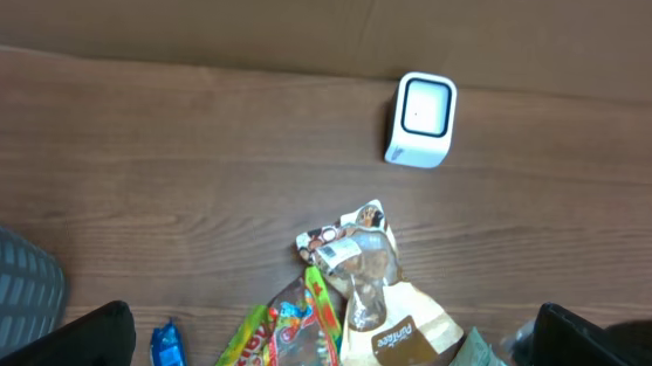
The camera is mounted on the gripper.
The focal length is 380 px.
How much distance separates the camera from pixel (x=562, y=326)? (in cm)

7.6

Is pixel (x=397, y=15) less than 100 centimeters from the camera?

Yes.

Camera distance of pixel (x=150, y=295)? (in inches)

19.4

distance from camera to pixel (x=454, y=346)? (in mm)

519

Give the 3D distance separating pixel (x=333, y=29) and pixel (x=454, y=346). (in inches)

19.2

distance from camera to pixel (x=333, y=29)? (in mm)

568

